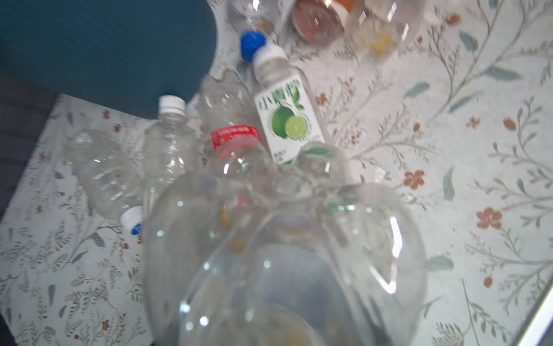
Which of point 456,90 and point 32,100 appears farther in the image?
point 32,100

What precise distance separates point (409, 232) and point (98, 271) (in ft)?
1.387

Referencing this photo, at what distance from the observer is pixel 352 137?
9.58 inches

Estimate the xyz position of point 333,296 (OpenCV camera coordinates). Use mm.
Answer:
(29, 60, 118)

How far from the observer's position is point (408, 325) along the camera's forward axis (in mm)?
204

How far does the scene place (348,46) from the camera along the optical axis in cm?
25.5

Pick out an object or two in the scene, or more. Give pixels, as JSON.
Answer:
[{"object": "clear bottle", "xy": [282, 263]}]

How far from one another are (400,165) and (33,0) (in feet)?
1.040

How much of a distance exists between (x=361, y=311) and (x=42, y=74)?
0.310 m

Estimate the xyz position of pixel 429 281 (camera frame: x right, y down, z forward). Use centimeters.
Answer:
(13.8, 9.2, 20.8)

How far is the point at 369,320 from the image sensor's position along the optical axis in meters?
0.114

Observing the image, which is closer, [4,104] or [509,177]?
[509,177]

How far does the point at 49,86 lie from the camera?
0.217 meters

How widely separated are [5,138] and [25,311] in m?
0.303

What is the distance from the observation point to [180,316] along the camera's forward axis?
0.096 m

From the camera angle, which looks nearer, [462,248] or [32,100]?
[462,248]

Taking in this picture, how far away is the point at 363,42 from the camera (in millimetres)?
239

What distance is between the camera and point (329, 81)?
258 mm
